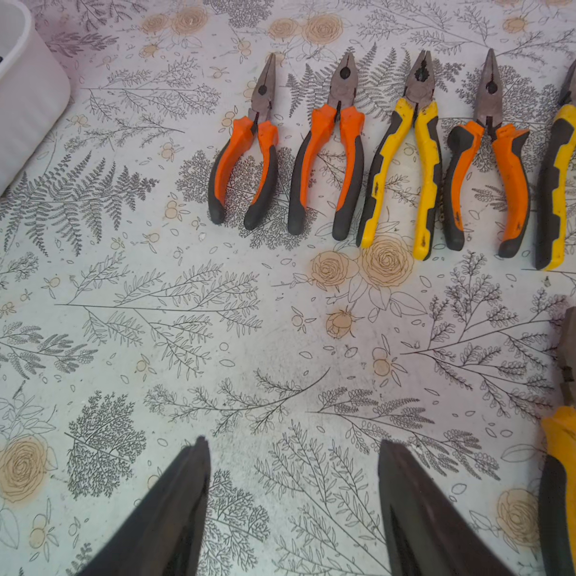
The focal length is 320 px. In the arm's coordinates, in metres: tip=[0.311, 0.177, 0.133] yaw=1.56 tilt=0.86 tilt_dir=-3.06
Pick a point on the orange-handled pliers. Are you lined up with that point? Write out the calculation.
Orange-handled pliers: pixel (256, 123)
Going straight down, the gripper lands at: (309, 446)
Gap right in the image ≈ -0.041 m
Gap up in the image ≈ 0.236 m
Image right, in the arm's axes = (cos(yaw), sin(yaw)) = (cos(1.56), sin(1.56)) = (0.011, 1.000)
Image up, in the arm's axes = (-sin(yaw), cos(yaw)) = (-1.000, 0.011)
Move = gap right · image right + gap up · image up = -0.041 · (0.011, 1.000) + 0.236 · (-1.000, 0.011) = (-0.236, -0.038) m
Target = tip + move = (0.311, 0.177) + (-0.236, -0.038) = (0.075, 0.139) m
Distance to move = √((-0.236)² + (-0.038)²) = 0.239 m
Lined up (within 0.02 m)? 0.239 ≥ 0.02, so no
